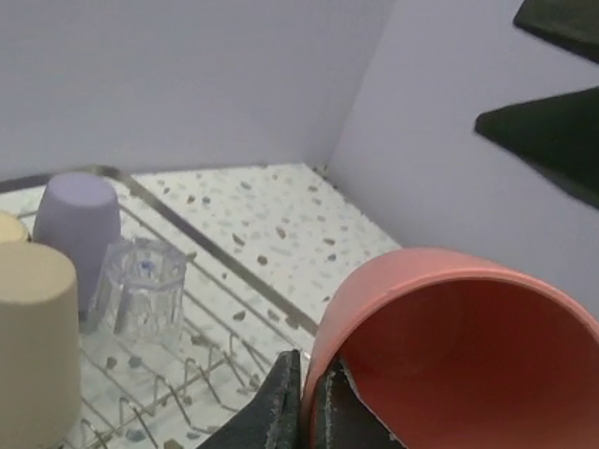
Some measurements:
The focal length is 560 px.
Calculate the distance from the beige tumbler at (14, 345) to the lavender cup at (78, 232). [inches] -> 5.7 inches.
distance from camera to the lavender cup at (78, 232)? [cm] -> 46.7 centimetres.
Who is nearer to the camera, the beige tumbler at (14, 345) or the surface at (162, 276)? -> The beige tumbler at (14, 345).
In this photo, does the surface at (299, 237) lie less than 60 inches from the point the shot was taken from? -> Yep.
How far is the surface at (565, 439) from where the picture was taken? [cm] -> 13.3 centimetres.
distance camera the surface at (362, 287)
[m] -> 0.137 metres.
